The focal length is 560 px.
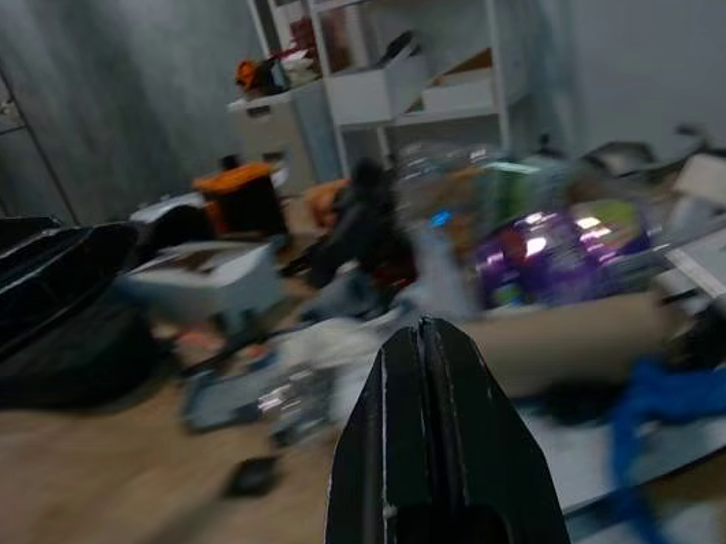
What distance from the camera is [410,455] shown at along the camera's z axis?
0.07 metres

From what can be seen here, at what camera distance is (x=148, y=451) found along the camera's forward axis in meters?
0.33

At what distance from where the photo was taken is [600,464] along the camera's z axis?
209 mm

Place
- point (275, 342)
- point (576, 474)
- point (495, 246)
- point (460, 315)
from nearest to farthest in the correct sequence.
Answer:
point (576, 474), point (460, 315), point (495, 246), point (275, 342)

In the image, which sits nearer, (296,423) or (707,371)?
(707,371)

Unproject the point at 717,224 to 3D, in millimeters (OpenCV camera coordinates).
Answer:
(190, -25, 291)

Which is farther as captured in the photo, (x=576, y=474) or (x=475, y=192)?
(x=475, y=192)

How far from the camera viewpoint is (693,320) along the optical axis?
24.2 centimetres

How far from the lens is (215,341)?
0.41 meters

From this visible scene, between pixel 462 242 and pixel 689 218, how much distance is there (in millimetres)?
133

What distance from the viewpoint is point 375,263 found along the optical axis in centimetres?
38.5

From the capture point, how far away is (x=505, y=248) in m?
0.31

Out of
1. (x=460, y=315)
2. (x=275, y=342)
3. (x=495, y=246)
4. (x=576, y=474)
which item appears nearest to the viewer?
(x=576, y=474)

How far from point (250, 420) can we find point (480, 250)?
0.548ft

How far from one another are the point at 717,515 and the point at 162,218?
43.7cm

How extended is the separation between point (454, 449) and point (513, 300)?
230 mm

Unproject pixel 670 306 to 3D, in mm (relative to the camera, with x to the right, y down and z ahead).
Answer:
(143, 16, 254)

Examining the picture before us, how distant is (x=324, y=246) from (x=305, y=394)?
14.9cm

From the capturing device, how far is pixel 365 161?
445 mm

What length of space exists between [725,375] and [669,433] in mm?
38

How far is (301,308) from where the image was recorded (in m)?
0.45

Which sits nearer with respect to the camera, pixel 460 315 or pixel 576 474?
pixel 576 474

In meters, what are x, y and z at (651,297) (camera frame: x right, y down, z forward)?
(0.125, 0.011, 0.237)
